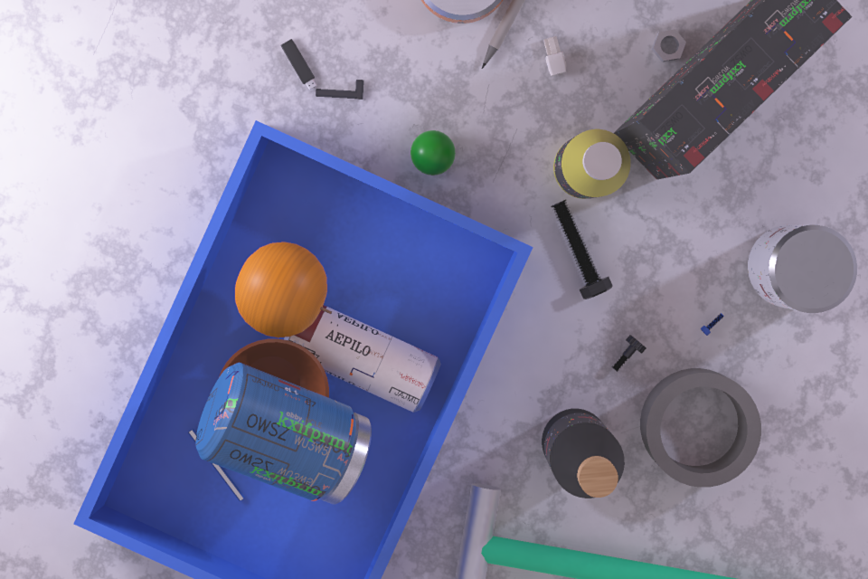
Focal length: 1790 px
How far away does the plug at pixel (554,57) sit from the point where this was shot?

roughly 158 cm

What's the distance to the surface at (731,147) from the camera position?

roughly 160 cm

The box at pixel (727,81) is how far from the camera?

roughly 139 cm

